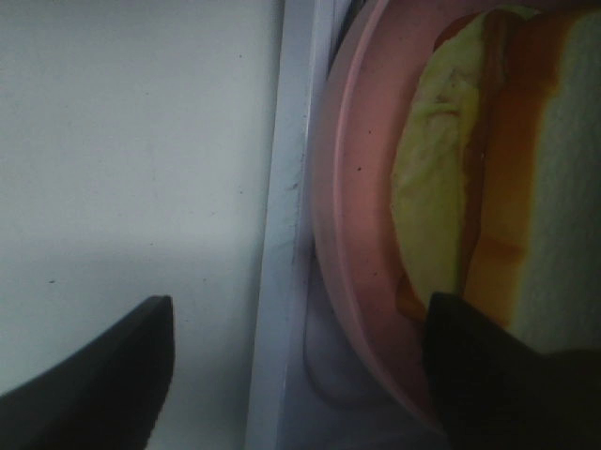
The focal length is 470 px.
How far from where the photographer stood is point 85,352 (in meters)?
0.09

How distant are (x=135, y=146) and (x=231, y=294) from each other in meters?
0.08

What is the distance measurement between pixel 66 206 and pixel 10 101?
0.04 m

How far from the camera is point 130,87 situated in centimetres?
19.4

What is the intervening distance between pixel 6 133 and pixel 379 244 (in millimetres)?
147

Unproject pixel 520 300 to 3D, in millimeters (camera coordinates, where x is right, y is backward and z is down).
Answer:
(79, -170, 34)

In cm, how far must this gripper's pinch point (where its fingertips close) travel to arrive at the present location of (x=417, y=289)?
7.4

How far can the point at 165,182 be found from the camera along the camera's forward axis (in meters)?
0.20

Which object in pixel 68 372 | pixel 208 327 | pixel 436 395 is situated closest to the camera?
pixel 68 372

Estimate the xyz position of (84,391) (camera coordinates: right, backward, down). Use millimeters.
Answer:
(-34, -74, 29)

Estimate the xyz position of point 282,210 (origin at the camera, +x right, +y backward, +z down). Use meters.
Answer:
(-0.008, -0.193, 0.001)

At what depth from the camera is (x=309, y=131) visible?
18.0 centimetres

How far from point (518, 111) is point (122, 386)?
16.1 centimetres

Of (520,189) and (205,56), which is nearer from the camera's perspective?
(520,189)

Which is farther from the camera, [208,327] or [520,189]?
[208,327]

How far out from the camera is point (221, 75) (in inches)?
8.31

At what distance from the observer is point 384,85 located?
0.19m

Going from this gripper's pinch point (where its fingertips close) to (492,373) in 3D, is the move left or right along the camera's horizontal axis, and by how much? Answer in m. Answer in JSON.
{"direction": "right", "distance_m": 0.035}

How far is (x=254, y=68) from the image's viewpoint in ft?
0.72

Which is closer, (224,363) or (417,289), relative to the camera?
(417,289)

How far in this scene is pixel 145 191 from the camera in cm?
20.1

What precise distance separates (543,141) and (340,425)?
141 mm

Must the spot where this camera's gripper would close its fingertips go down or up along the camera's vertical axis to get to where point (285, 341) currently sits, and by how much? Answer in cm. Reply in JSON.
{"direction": "down", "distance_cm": 2.1}

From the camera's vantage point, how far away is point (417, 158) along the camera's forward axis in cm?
18.3

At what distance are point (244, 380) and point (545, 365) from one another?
6.70 inches

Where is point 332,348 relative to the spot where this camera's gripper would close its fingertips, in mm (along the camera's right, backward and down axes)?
(13, -77, 28)

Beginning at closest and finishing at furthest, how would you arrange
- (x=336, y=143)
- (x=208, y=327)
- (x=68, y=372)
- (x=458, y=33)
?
(x=68, y=372) → (x=336, y=143) → (x=458, y=33) → (x=208, y=327)
